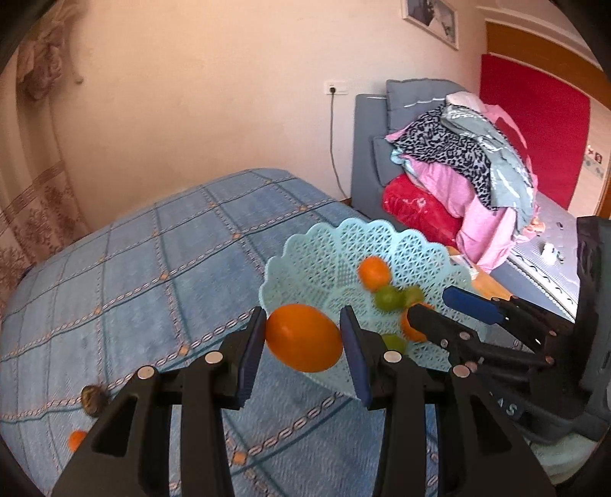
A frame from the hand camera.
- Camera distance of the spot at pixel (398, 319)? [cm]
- Maybe 23.0 centimeters.
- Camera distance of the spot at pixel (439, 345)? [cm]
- Maybe 11.5 centimeters.
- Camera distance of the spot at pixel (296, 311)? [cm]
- Maybe 11.6 centimeters.
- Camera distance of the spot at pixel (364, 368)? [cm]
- Maybe 7.2 centimeters.
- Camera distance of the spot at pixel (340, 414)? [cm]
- Maybe 16.7 centimeters.
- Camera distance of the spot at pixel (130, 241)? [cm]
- Maybe 36.0 centimeters.
